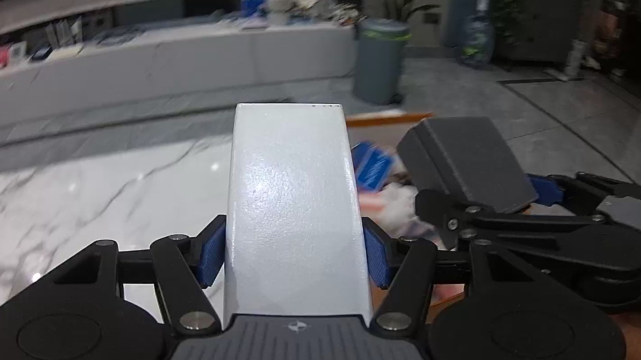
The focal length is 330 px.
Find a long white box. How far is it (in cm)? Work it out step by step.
Position in the image: (294, 216)
Edge pixels: (226, 213), (359, 211)
Size in pixels = sqrt((359 - 226)^2 + (213 - 211)^2) = 133 px
Physical size: about 5.1 cm
Depth = focal length * physical size / size in pixels = 330 * 5.1 / 133 = 12.7 cm
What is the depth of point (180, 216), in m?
0.420
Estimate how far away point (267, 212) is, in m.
0.124
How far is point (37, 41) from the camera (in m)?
1.293
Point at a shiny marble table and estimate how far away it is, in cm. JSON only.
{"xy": [71, 193], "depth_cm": 43.1}
